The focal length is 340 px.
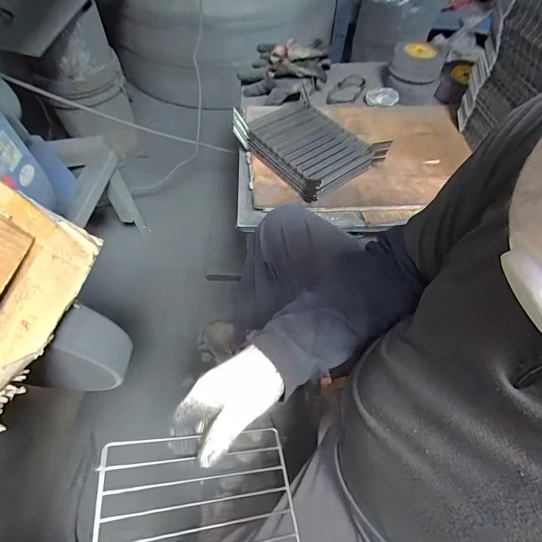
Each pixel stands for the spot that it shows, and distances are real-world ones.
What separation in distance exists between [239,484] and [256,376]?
0.900 ft

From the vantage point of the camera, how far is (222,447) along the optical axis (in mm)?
346

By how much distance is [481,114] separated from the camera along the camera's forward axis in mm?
839

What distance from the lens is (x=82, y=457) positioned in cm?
86.7

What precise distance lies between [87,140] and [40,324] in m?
0.817

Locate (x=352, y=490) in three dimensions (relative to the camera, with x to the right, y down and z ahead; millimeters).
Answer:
(99, 266, 413)

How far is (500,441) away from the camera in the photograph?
8.87 inches

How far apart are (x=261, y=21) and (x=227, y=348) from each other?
1538 millimetres

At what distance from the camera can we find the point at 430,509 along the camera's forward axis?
0.877 ft

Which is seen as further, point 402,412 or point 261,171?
point 261,171

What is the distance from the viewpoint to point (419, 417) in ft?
0.969

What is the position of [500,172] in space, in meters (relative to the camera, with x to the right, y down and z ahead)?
(0.196, -0.084, 0.292)

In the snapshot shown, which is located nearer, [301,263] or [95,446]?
[301,263]

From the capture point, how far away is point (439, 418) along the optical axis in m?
0.277

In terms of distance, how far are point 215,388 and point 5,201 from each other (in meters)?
0.273

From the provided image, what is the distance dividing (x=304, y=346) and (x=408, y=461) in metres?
0.149

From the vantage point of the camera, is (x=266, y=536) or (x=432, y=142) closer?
(x=266, y=536)

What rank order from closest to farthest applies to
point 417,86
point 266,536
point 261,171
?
point 266,536 < point 261,171 < point 417,86

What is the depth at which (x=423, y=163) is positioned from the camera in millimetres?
857

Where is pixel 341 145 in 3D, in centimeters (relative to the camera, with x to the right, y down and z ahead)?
(16.7, -29.7, 80.5)

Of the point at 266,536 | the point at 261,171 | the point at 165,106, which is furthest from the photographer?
the point at 165,106

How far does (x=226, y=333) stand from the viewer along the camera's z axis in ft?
3.103

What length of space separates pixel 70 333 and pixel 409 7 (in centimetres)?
202.5
